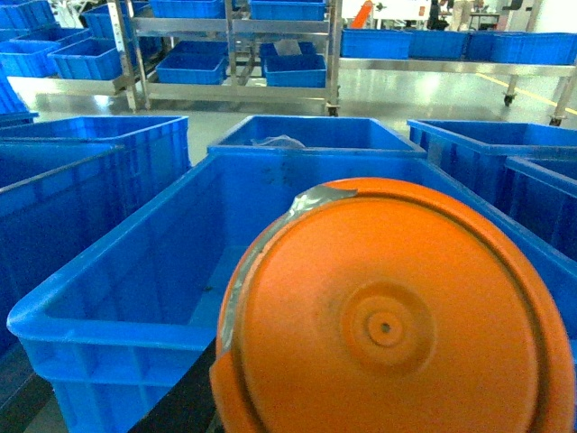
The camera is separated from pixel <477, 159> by 61.7 centimeters.
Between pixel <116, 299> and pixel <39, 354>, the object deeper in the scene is pixel <116, 299>.
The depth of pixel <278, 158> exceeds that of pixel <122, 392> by 36.1 centimeters.
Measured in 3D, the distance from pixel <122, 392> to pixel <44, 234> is 30.1 centimeters.
